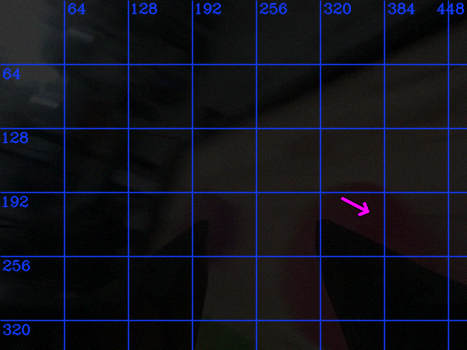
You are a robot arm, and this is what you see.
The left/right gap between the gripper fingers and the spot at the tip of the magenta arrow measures 10.6 centimeters to the right.
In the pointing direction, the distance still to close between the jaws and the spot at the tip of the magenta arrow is 14.8 centimeters.
